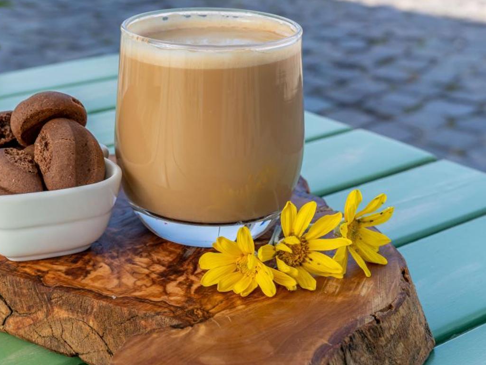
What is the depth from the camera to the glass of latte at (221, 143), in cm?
83.7
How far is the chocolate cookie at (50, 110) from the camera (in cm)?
87.4
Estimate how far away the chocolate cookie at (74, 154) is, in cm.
84.5
